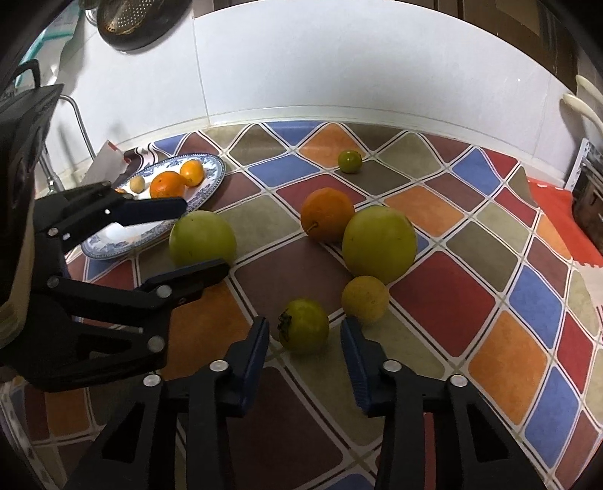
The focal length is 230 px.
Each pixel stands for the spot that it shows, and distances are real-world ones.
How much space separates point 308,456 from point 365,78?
0.387 metres

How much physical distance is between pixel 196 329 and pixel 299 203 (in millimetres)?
143

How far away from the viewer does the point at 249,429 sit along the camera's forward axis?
94 mm

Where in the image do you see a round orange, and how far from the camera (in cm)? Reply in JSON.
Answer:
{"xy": [327, 214], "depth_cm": 15.6}

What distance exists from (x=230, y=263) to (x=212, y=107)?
29.5 centimetres

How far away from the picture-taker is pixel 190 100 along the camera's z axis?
279 millimetres

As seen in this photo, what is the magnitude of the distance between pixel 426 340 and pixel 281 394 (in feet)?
0.295

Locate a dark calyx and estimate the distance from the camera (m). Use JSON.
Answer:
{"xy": [284, 323], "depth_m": 0.111}

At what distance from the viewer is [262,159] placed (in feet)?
0.955

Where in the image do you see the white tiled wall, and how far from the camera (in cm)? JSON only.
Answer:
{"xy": [339, 68], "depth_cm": 23.4}

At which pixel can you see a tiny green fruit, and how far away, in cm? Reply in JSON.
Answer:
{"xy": [349, 161], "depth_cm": 24.1}

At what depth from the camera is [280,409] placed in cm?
10.2

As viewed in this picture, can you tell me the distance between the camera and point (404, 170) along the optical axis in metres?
0.260

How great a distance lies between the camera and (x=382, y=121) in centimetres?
28.0

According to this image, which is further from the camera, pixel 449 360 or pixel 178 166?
pixel 178 166

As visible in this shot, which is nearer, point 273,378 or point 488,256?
point 273,378

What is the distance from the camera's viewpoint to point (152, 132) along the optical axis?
1.050 feet

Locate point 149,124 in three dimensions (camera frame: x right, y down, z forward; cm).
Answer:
(-29.0, -25.3, 30.8)

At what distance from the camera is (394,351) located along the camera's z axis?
12.0 centimetres

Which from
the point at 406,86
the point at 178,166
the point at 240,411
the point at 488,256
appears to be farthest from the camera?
the point at 178,166

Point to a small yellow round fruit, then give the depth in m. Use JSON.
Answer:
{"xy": [365, 300], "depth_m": 0.122}

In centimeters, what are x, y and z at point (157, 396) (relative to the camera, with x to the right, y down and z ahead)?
(-4.7, 4.4, 5.3)
